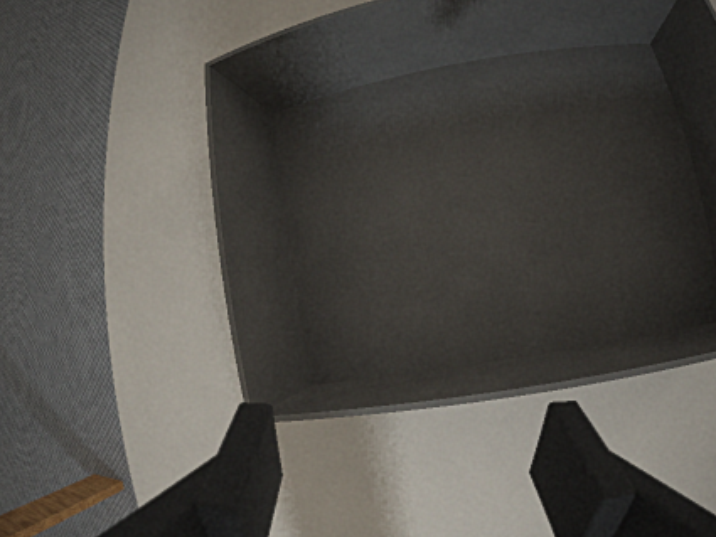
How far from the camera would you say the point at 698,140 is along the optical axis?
0.18 m

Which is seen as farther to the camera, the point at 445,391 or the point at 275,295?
the point at 275,295

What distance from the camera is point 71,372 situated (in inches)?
54.68

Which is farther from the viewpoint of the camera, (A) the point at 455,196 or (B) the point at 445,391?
(A) the point at 455,196

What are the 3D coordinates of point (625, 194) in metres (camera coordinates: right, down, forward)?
(0.149, -0.046, 0.203)

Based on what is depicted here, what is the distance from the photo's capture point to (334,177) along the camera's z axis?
25.0 centimetres

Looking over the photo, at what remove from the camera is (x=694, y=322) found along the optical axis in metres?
0.19

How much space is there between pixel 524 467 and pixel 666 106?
0.768ft

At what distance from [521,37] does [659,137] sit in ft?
0.32

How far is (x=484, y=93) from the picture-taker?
0.749 feet

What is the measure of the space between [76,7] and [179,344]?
2348 millimetres

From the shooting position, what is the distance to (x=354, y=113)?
25.0 cm

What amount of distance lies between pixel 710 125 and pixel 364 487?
0.963 ft

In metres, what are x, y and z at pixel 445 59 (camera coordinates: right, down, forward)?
(0.051, -0.125, 0.229)

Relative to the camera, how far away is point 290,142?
26.0 cm

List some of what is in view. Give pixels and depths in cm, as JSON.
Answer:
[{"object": "bin", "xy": [494, 194], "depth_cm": 22.4}]

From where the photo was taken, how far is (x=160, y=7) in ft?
1.03
